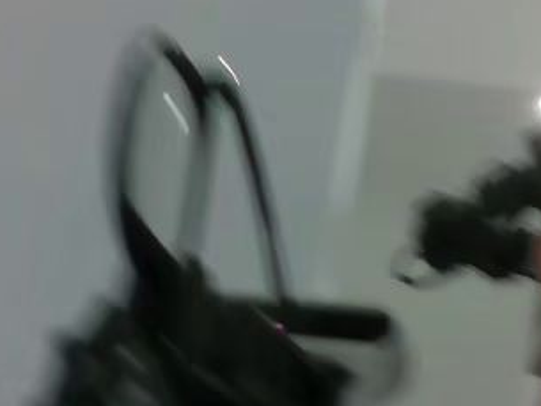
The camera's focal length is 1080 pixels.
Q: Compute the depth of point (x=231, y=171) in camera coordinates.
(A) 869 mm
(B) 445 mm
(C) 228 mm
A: A
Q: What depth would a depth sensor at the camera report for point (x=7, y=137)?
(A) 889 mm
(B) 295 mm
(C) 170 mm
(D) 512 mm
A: A
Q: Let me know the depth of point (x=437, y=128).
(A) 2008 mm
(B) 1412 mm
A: A
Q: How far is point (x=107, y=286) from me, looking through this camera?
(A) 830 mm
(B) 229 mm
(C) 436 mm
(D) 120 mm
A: A
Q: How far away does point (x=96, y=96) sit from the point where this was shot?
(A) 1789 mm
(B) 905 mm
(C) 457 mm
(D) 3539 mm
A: B
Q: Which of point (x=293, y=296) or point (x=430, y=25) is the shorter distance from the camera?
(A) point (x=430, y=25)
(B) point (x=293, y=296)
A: B
